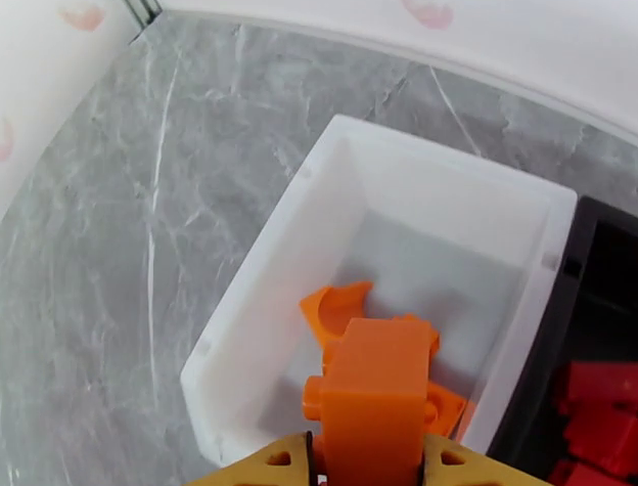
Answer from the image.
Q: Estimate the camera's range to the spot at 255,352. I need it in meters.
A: 0.199 m.
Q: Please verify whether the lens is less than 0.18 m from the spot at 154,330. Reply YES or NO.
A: NO.
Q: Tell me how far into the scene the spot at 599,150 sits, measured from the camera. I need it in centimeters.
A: 23.8 cm.
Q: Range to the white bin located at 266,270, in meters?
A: 0.184 m.
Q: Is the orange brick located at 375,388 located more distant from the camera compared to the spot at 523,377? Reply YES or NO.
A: NO.
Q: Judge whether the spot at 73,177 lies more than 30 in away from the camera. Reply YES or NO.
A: NO.
